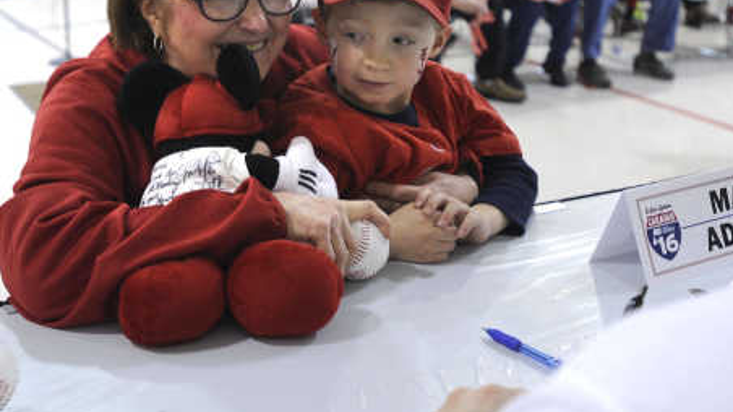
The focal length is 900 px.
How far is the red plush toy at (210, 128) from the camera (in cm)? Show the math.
Edges: (244, 46), (246, 332)
Physical size parallel to the image plane ≈ 37.8 cm
Size in the image = √((246 - 244)² + (332 - 46)²) = 286 px
Depth = focal length · physical size / size in the image = 900 · 37.8 / 286 = 119.0 cm
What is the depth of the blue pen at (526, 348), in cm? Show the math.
Edges: (483, 329), (558, 366)
Physical size parallel to the image plane ≈ 10.5 cm
Size in the image = √((558 - 483)² + (366 - 329)²) = 84 px
Depth = focal length · physical size / size in the image = 900 · 10.5 / 84 = 112.5 cm
